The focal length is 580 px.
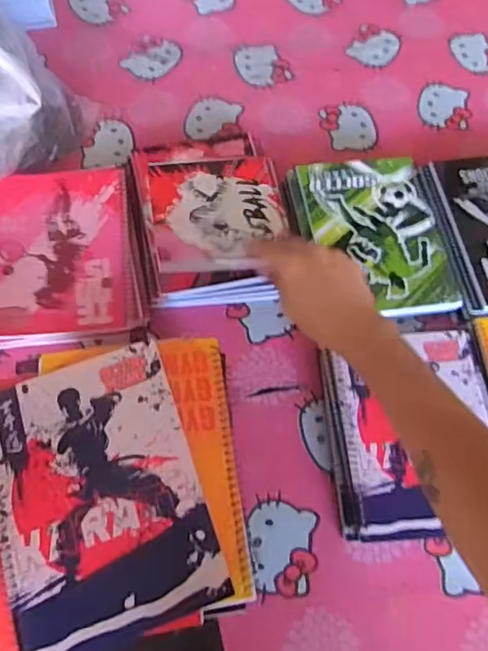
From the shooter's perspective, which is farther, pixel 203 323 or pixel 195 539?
pixel 203 323

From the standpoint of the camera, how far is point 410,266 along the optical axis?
2.118 feet

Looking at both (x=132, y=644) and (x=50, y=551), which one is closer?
(x=50, y=551)

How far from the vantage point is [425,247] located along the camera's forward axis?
2.170ft

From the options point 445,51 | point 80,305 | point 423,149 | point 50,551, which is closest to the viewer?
point 50,551

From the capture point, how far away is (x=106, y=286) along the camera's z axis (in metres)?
0.603

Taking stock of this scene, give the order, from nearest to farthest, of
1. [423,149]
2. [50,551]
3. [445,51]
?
1. [50,551]
2. [423,149]
3. [445,51]

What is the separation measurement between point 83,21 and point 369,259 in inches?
21.46

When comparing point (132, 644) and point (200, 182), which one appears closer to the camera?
point (132, 644)

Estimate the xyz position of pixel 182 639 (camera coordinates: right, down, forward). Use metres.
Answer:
(-0.055, 0.278, 0.534)

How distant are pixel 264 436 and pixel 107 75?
52.3cm

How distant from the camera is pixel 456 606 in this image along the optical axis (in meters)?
0.566

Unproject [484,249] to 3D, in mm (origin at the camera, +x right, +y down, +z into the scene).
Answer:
(278, -88, 669)

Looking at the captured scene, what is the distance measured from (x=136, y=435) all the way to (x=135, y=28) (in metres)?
0.630

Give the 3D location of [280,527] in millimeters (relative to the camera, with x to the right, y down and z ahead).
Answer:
(35, 193, 570)

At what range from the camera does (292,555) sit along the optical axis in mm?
562

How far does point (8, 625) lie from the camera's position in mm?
409

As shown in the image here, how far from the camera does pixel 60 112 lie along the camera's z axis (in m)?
0.656

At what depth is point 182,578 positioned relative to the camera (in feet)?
1.358

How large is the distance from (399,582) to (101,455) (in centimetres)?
31.5

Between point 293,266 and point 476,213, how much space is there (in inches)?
11.71

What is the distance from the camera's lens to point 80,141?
0.714 metres

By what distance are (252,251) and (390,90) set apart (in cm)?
39.3
